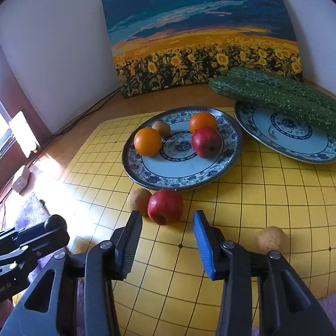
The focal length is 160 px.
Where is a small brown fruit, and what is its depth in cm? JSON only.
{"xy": [161, 128], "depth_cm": 20.0}
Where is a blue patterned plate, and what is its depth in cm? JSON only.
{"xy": [168, 168], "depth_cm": 17.7}
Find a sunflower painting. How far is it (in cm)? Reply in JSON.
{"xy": [204, 49], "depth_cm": 27.9}
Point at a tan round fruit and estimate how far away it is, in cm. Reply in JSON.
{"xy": [139, 200], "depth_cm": 13.6}
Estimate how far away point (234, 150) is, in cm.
15.8
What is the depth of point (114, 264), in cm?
6.6
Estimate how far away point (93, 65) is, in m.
0.373
